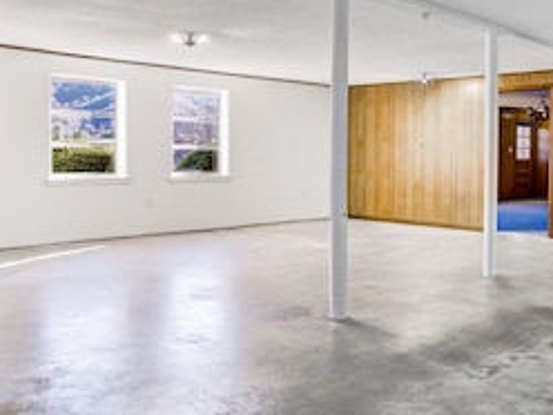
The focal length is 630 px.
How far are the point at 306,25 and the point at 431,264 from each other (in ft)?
9.41

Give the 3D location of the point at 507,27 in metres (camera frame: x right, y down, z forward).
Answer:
(2.23, -1.73, 5.72)

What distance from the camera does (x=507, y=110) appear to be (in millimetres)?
13948

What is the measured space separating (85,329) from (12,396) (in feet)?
3.85

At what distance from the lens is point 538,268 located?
6339mm

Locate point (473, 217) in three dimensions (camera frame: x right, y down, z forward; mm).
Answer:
(3108, 157, 9519)

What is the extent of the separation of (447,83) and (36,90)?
5.87 metres

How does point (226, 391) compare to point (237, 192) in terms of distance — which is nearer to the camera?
point (226, 391)

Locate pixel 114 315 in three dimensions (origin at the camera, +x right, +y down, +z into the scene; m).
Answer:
(-1.13, 0.78, 4.91)

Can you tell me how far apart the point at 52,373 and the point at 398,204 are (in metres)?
7.77

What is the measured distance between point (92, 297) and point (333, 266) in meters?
2.09

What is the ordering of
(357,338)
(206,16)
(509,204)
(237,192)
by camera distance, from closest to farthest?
(357,338) → (206,16) → (237,192) → (509,204)

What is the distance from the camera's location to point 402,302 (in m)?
5.11

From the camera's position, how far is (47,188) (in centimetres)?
841

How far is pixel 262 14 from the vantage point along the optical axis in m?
5.61

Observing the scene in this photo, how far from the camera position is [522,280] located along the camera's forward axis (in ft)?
19.1

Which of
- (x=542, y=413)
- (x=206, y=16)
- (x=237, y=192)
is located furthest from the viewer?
(x=237, y=192)

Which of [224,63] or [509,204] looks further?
[509,204]

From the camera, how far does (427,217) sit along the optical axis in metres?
10.2

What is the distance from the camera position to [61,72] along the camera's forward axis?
8.38 meters

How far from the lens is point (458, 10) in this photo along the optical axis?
5.10 m

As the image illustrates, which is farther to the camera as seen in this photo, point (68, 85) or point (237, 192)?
point (237, 192)

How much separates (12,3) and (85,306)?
2637 mm
